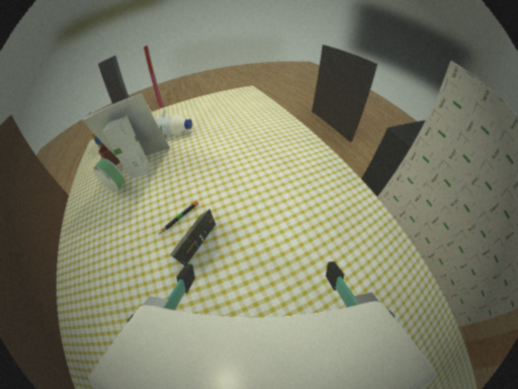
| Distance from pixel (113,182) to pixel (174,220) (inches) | 7.1 |
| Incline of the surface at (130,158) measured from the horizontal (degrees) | 90 |
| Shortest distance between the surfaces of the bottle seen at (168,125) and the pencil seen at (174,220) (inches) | 9.5 |
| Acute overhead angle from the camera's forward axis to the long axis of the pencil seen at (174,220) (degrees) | 42 |
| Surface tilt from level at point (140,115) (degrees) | 72 |
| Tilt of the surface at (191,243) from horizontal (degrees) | 89 |
